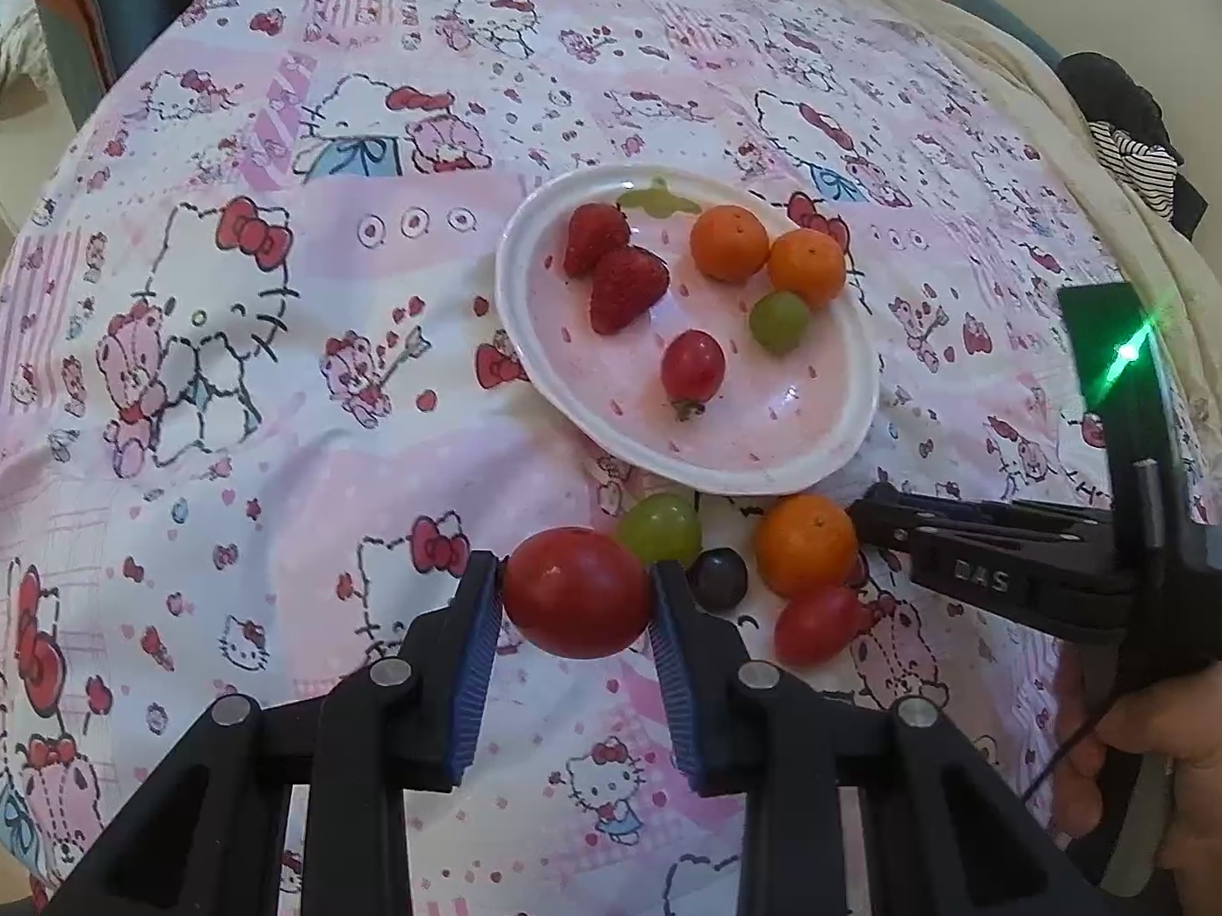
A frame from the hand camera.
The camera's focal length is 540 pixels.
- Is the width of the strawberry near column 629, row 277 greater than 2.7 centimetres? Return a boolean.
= True
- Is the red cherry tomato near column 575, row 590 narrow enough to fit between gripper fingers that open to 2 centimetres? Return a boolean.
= False
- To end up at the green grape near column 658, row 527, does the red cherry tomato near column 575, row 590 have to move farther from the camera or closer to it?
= farther
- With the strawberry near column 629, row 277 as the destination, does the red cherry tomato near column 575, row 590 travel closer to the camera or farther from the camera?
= farther
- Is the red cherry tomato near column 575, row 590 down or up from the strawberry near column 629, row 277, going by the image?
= down
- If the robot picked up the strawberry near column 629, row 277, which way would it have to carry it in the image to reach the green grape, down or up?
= down
